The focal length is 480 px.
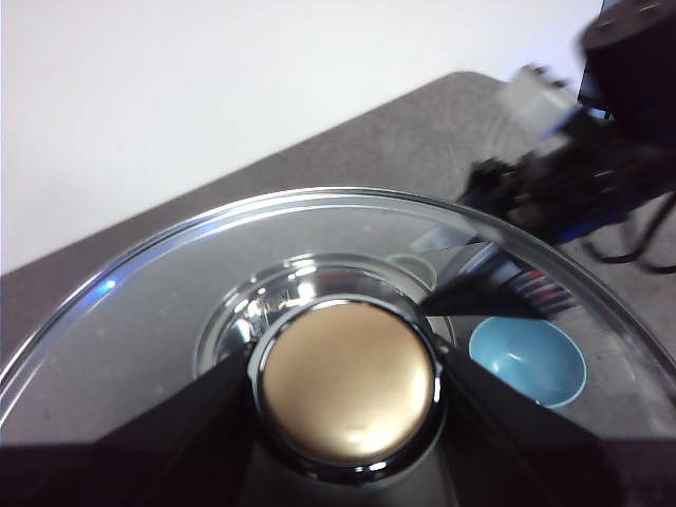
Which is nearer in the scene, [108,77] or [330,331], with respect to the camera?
[330,331]

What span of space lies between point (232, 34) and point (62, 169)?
0.340m

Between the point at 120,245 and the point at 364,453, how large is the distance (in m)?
0.787

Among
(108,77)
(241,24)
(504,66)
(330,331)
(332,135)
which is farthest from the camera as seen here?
(504,66)

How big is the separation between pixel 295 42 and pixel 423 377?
0.877 meters

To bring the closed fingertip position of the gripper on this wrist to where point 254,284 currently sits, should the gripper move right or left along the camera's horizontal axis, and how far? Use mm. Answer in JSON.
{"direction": "left", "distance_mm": 36}

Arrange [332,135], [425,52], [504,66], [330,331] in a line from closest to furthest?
1. [330,331]
2. [332,135]
3. [425,52]
4. [504,66]

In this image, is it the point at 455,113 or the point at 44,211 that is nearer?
the point at 44,211

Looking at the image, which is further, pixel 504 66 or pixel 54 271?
pixel 504 66

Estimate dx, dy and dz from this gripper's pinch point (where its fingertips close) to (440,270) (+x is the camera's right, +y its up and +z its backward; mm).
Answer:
(44, 19, -87)

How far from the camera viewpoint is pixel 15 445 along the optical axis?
0.152 metres

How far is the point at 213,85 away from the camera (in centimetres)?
81.2

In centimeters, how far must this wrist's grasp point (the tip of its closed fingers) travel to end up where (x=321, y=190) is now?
7.9

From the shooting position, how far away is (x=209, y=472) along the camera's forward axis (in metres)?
0.091

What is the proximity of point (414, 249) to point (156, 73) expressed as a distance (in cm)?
68.7

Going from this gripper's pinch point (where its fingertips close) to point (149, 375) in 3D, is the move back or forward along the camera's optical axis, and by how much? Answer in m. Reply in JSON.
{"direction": "forward", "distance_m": 0.042}

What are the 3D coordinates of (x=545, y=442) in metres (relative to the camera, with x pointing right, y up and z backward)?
(0.032, -0.030, -0.077)

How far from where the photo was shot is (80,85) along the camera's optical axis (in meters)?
0.683

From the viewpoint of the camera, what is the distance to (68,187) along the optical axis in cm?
75.0

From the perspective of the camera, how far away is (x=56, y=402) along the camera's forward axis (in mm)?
161

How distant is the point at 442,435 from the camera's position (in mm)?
113

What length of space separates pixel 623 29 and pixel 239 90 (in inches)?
27.65

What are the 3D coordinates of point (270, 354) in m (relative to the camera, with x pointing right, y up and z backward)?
(-0.016, -0.021, -0.100)

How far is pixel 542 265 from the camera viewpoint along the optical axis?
180 millimetres

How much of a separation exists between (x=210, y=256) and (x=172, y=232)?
16 mm

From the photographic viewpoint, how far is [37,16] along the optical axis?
0.607 meters

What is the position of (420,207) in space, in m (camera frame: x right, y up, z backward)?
(0.031, 0.019, -0.195)
